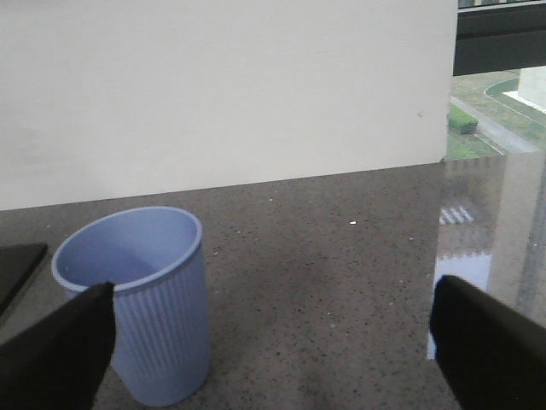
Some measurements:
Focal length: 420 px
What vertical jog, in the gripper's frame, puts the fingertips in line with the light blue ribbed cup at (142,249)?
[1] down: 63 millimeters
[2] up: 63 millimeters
1
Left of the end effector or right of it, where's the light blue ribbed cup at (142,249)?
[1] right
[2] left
2
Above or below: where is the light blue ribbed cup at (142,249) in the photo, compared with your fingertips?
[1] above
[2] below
1
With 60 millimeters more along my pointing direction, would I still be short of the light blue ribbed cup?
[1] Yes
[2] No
1
